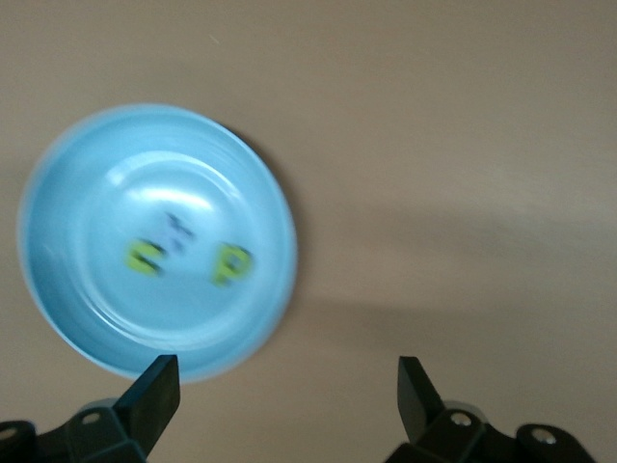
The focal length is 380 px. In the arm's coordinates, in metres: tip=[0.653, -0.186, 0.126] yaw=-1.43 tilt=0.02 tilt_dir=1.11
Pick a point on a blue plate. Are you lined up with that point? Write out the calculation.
Blue plate: at (157, 236)
Spot straight below the gripper: (302, 302)
Error right in the picture ~ -0.110 m
Error up in the picture ~ 0.054 m
Picture right, in the arm's axes = (cos(yaw), sin(yaw)) = (cos(-1.43), sin(-1.43)) = (0.140, -0.990)
Picture up, in the arm's axes = (-sin(yaw), cos(yaw)) = (0.990, 0.140)
Move = error right * picture right + error up * picture up = -0.110 * (0.140, -0.990) + 0.054 * (0.990, 0.140) = (0.038, 0.116) m
Target = tip + move = (0.653, -0.186) + (0.038, 0.116) = (0.691, -0.070) m
Length of the move = sqrt(0.038**2 + 0.116**2) = 0.122 m
Lined up (within 0.02 m)? 0.122 >= 0.02, so no
